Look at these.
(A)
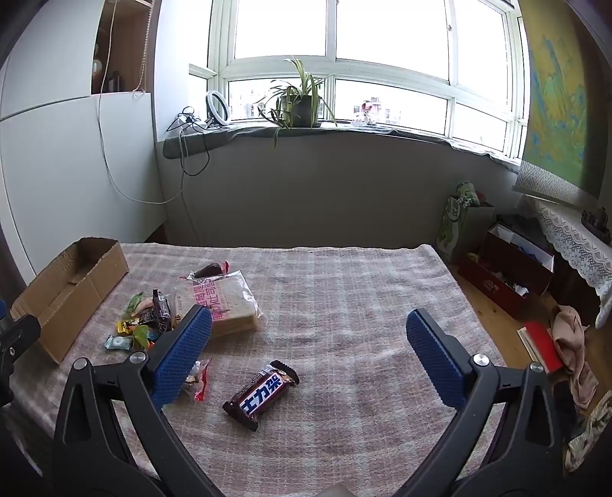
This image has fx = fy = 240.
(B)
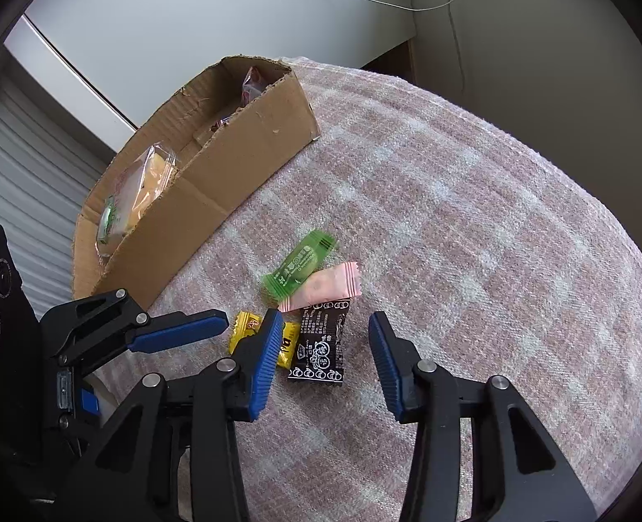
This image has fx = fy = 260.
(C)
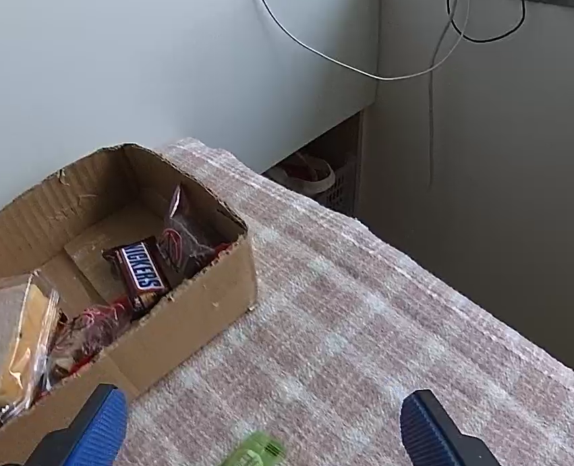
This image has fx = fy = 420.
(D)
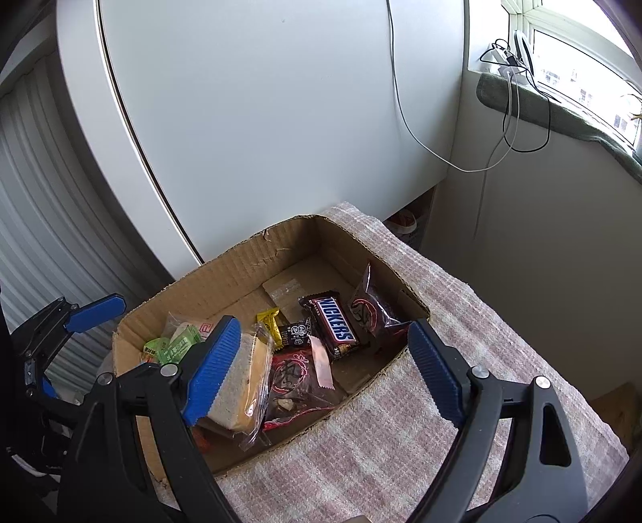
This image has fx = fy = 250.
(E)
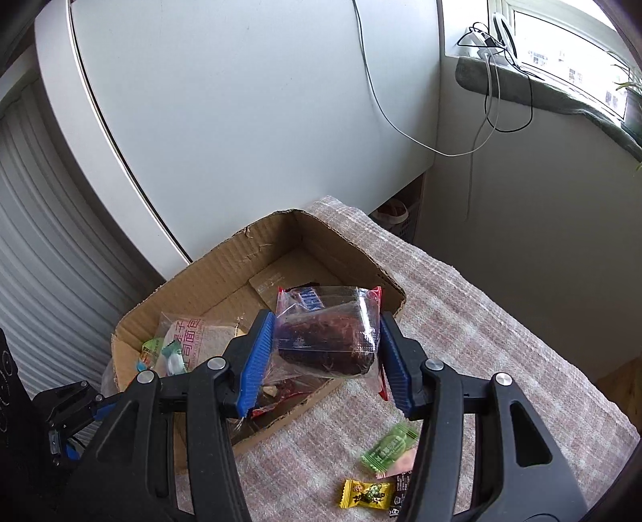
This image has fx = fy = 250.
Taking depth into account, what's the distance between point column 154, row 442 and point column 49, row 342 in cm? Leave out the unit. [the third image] 8.6
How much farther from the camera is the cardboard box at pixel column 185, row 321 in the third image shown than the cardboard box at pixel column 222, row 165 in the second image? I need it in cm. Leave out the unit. 6.4
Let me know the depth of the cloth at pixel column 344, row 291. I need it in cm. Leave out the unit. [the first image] 34.5
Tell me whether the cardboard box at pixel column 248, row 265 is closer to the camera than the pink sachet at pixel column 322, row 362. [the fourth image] No.
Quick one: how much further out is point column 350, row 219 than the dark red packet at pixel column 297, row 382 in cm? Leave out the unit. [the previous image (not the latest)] 16.9
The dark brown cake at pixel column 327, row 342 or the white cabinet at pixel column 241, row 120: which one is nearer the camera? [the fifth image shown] dark brown cake
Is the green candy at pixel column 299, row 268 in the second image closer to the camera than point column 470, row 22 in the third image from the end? Yes.
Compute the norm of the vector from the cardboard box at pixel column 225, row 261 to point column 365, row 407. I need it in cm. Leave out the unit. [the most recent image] 20.2
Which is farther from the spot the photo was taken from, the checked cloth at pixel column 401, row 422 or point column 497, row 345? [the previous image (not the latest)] point column 497, row 345
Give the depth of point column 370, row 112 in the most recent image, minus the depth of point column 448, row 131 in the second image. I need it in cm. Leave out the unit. 20.6
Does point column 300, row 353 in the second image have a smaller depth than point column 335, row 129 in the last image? Yes.
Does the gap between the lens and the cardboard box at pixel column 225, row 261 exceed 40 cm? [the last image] No.
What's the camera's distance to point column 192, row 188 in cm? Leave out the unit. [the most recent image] 24.4
